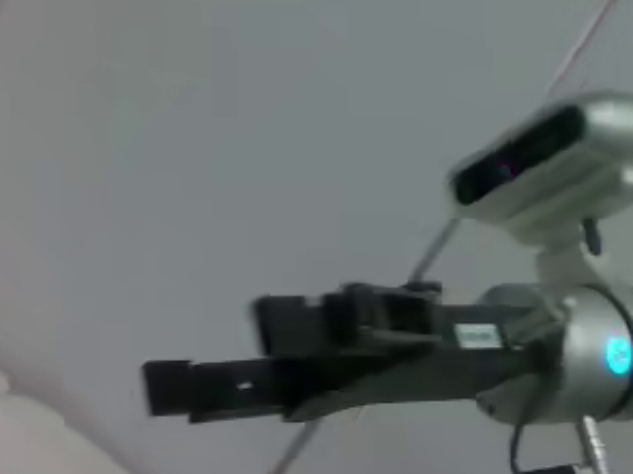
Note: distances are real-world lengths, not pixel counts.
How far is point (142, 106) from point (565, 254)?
16.38 inches

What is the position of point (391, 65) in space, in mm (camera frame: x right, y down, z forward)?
(50, -115, 865)

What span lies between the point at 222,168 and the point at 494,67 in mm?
197

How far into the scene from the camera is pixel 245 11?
89.3cm

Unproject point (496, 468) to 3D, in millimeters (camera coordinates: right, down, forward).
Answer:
(114, 146, 835)

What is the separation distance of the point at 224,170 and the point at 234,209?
0.091 feet

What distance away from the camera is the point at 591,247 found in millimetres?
570

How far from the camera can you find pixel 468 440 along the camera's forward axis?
0.841 meters

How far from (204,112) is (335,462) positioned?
0.251m

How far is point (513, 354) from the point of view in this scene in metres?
0.516

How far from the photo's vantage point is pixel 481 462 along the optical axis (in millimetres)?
838

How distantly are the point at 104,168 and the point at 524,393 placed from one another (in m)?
0.459

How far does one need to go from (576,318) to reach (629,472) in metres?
0.320

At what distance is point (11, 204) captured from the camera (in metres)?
0.927

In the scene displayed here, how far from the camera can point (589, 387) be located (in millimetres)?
529

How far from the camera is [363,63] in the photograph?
2.855 feet

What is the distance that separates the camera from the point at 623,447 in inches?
32.16

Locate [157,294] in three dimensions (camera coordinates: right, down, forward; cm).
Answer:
(-10.8, 3.9, 89.7)
